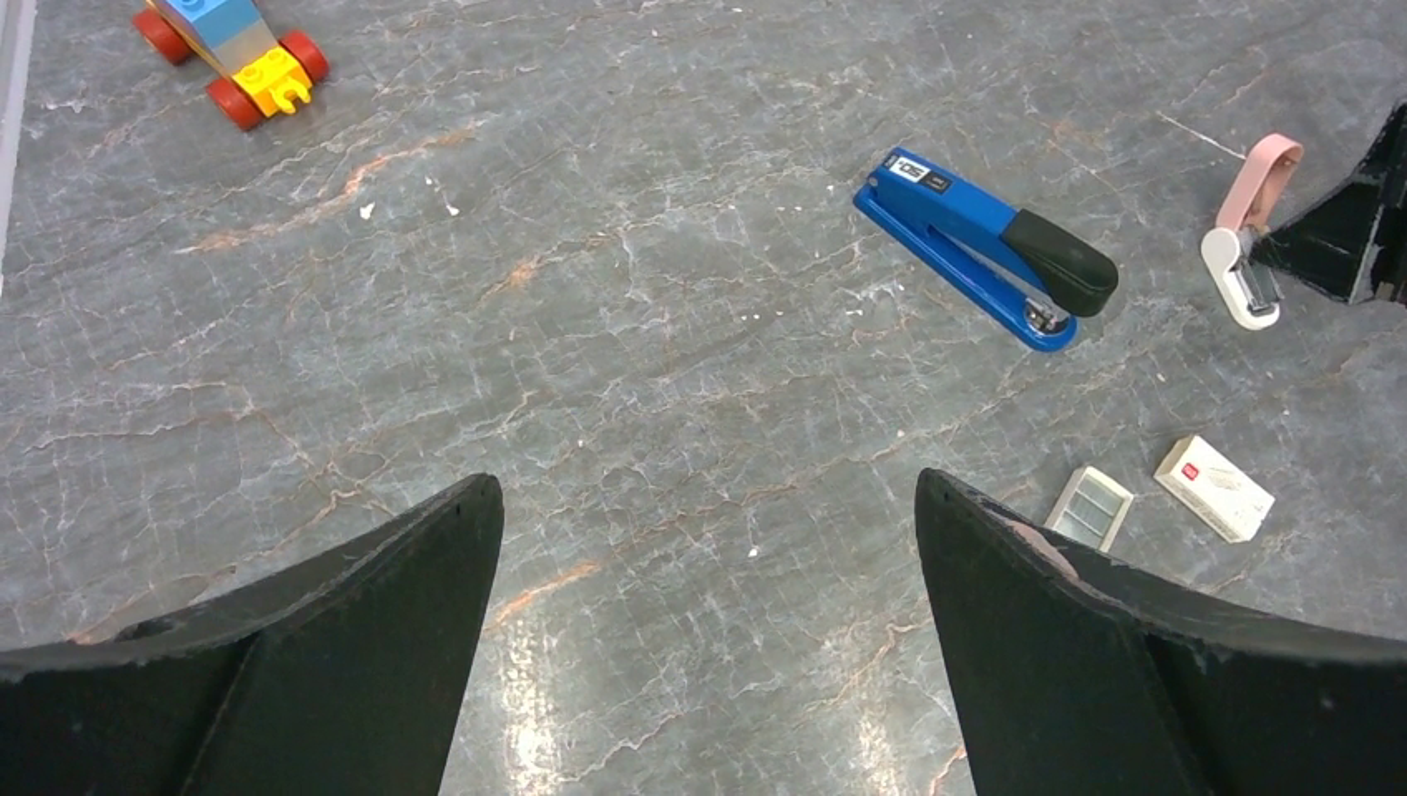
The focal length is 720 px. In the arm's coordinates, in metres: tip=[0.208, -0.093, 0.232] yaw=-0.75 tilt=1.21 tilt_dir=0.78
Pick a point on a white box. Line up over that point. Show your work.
White box: pixel (1198, 473)
Going straight down, the gripper lands at: (666, 581)
Error right in the image ≈ 0.291 m
Error up in the image ≈ 0.055 m
Image right, in the arm's axes = (cos(yaw), sin(yaw)) = (cos(-0.75), sin(-0.75)) = (0.732, -0.682)
Image up, in the arm's axes = (-sin(yaw), cos(yaw)) = (0.682, 0.732)
Move = error right × image right + error up × image up = 0.291 × (0.732, -0.682) + 0.055 × (0.682, 0.732) = (0.251, -0.158) m
New position = tip + move = (0.208, -0.093) + (0.251, -0.158) = (0.459, -0.251) m
Length of the move = √(0.251² + (-0.158)²) = 0.297 m
Already lined up (within 0.02 m)? 0.297 ≥ 0.02, so no
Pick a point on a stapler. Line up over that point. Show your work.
Stapler: pixel (984, 241)
Going straight down, the gripper lands at: (666, 581)
Error right in the image ≈ 0.170 m
Error up in the image ≈ 0.177 m
Image right, in the arm's axes = (cos(yaw), sin(yaw)) = (cos(-0.75), sin(-0.75)) = (0.732, -0.682)
Image up, in the arm's axes = (-sin(yaw), cos(yaw)) = (0.682, 0.732)
Move = error right × image right + error up × image up = 0.170 × (0.732, -0.682) + 0.177 × (0.682, 0.732) = (0.245, 0.014) m
New position = tip + move = (0.208, -0.093) + (0.245, 0.014) = (0.453, -0.079) m
Length of the move = √(0.245² + 0.014²) = 0.245 m
Already lined up (within 0.02 m)? 0.245 ≥ 0.02, so no
